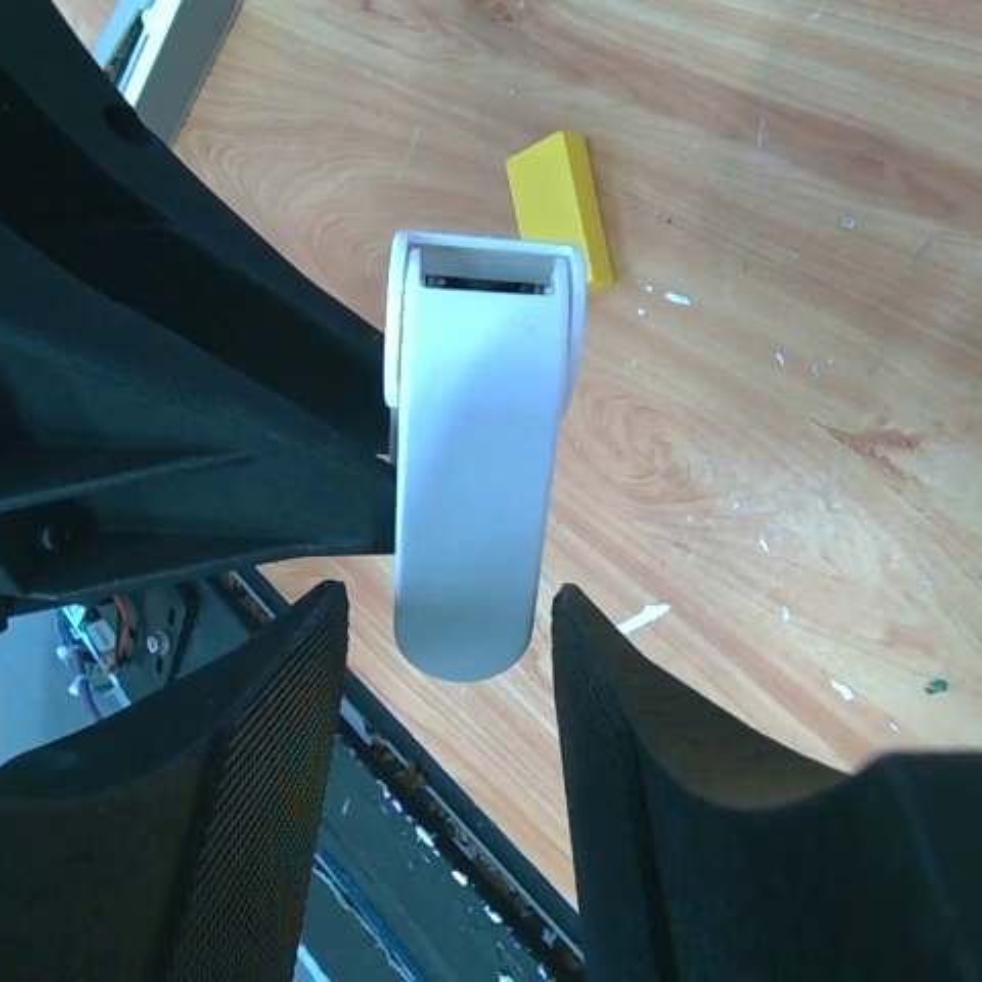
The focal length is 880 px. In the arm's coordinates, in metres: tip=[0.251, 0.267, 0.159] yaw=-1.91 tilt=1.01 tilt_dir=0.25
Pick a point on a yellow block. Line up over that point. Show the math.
Yellow block: at (553, 195)
Where the gripper would land: (786, 522)
Offset right in the picture ≈ -0.074 m
Offset up in the picture ≈ 0.100 m
Picture right, in the arm's axes = (cos(yaw), sin(yaw)) = (cos(-1.91), sin(-1.91)) = (-0.333, -0.943)
Picture up, in the arm's axes = (-sin(yaw), cos(yaw)) = (0.943, -0.333)
Move = offset right * picture right + offset up * picture up = -0.074 * (-0.333, -0.943) + 0.100 * (0.943, -0.333) = (0.119, 0.036) m
Target = tip + move = (0.251, 0.267) + (0.119, 0.036) = (0.370, 0.303) m
Length of the move = sqrt(0.119^2 + 0.036^2) = 0.124 m
Already lined up (within 0.02 m)? 0.124 >= 0.02, so no
